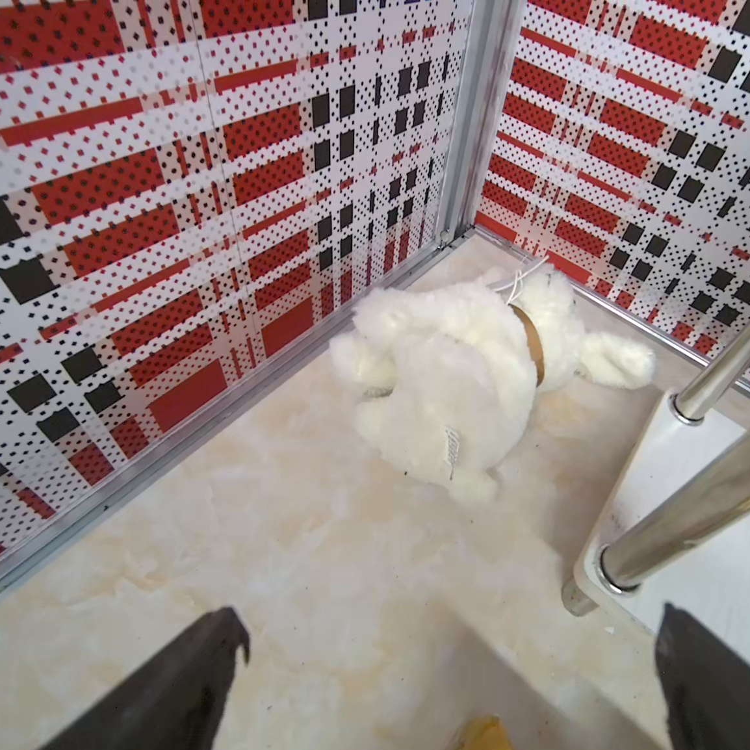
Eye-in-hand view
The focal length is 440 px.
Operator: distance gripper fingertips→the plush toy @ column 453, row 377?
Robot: 19.9 cm.
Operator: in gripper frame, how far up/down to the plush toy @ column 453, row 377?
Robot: Down 3.7 cm.
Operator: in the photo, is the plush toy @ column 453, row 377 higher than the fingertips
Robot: Yes.
